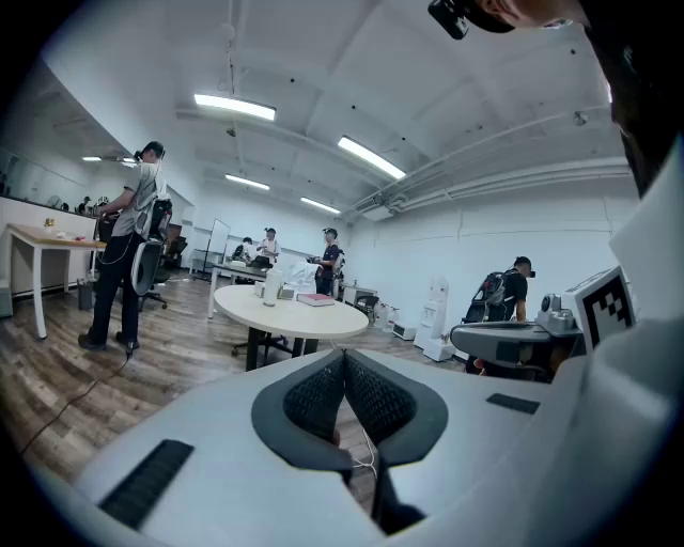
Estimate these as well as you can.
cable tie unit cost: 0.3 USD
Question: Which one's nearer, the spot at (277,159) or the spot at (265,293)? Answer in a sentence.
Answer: The closer one is the spot at (265,293).

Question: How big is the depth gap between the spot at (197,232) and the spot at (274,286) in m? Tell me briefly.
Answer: By about 3.30 m.

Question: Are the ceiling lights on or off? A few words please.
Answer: they're on

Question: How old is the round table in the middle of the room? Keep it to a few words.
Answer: can't tell from the photo

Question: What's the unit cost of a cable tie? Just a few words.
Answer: 0.3 USD each

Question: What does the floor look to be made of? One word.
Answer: wood

